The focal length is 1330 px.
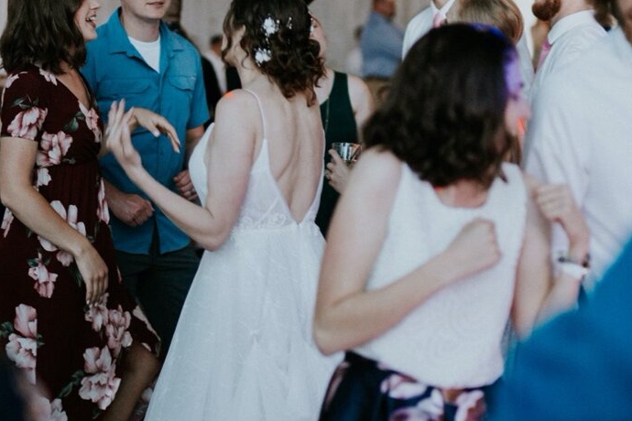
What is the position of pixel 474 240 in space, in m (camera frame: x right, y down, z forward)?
(0.27, 0.05, 2.32)

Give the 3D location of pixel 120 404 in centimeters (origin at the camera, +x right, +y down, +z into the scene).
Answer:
(-64, 63, 438)

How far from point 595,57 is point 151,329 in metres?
2.09

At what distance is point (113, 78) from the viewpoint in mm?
4724

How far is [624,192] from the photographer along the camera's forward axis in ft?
9.24

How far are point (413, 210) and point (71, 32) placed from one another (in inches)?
73.4

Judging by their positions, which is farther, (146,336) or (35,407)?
(146,336)

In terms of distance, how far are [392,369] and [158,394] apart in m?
1.41

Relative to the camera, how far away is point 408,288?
2.34 metres

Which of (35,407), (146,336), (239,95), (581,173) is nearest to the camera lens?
(35,407)

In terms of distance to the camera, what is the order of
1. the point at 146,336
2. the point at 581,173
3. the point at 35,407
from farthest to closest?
the point at 146,336
the point at 581,173
the point at 35,407

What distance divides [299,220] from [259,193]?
6.4 inches

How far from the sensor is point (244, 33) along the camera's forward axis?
3574mm

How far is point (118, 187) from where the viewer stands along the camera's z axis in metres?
4.70

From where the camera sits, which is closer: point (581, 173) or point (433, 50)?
point (433, 50)

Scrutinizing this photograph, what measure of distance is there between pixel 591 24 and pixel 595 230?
1251mm

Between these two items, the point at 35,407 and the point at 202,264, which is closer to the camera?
the point at 35,407

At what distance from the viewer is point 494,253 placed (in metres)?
2.33

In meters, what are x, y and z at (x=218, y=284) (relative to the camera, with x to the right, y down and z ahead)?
(-0.27, 0.20, 3.64)

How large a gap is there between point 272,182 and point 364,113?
1168 millimetres

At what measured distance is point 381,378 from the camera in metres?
2.42

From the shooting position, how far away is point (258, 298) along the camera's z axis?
3.63 metres

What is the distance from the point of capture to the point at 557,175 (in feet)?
9.34
